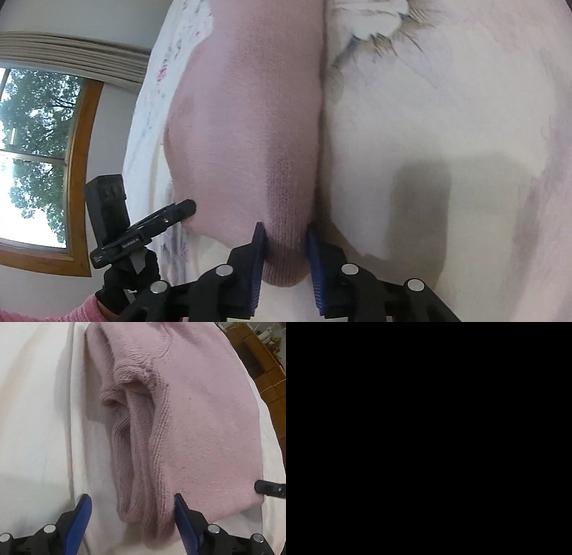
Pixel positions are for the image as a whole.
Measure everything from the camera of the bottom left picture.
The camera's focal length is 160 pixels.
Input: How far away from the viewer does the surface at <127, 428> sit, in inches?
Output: Approximately 5.3 inches
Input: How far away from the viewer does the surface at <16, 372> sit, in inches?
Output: Approximately 4.7 inches
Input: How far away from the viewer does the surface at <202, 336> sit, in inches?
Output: Approximately 7.4 inches
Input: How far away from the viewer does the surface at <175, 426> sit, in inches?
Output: Approximately 4.5 inches
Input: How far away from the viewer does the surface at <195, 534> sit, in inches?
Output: Approximately 2.7 inches
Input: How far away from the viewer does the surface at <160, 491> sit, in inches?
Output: Approximately 3.8 inches
